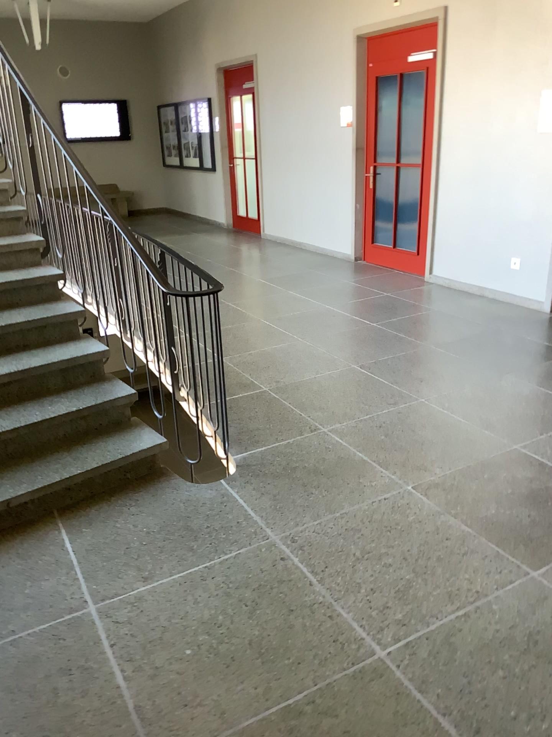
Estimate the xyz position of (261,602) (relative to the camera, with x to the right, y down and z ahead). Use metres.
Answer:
(-0.05, 0.83, 2.10)

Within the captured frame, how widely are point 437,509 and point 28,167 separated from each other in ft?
11.1

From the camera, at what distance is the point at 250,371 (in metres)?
4.11

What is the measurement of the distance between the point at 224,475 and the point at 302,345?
6.01 feet

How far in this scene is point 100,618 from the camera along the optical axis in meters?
2.05

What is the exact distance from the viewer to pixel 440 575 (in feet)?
7.19

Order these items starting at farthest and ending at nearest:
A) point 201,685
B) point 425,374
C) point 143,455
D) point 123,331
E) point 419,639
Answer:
point 425,374 > point 123,331 > point 143,455 > point 419,639 > point 201,685

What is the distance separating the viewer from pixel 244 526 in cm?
252

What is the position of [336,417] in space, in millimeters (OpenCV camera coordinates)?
(345, 319, 3422)

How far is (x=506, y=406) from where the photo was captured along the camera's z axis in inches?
137

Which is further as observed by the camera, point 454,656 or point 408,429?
point 408,429

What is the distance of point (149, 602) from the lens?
2.12 metres

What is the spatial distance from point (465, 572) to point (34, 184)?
3649mm

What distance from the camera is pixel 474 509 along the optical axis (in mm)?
2562

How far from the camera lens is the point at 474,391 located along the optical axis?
3.68m

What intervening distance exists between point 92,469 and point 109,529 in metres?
0.35

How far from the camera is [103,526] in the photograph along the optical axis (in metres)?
2.54

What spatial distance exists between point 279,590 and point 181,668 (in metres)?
0.45

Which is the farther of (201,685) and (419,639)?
(419,639)

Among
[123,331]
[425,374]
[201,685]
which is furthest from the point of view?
[425,374]

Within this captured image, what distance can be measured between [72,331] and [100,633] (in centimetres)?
189

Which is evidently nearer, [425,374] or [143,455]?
[143,455]

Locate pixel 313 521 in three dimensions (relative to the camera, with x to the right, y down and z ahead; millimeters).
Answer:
(160, 666, 2533)
